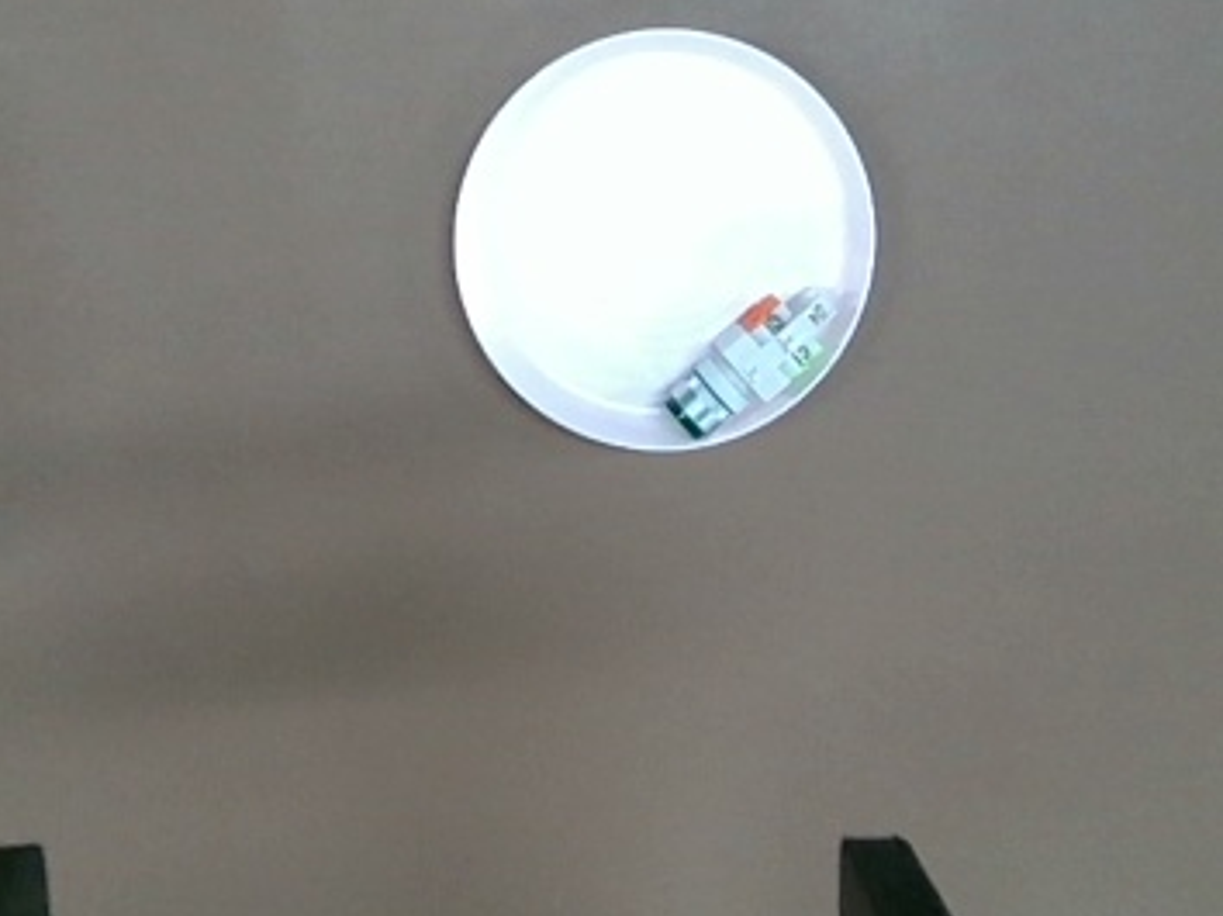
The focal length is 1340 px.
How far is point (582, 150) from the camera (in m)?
0.59
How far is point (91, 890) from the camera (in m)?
0.66
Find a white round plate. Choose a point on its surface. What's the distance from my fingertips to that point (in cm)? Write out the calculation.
Where the fingertips would meet: pixel (445, 862), depth ≈ 16.4 cm
White round plate: pixel (630, 216), depth ≈ 59.9 cm
Ahead = object depth - fingertip depth = 59.9 - 16.4 = 43.5 cm
Right of the fingertips ≈ 5.4 cm
Down from the fingertips ≈ -13.1 cm
Total distance = √(ahead² + right² + down²) = √(43.5² + 5.4² + (-13.1)²) = 45.7 cm
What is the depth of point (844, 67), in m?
0.59
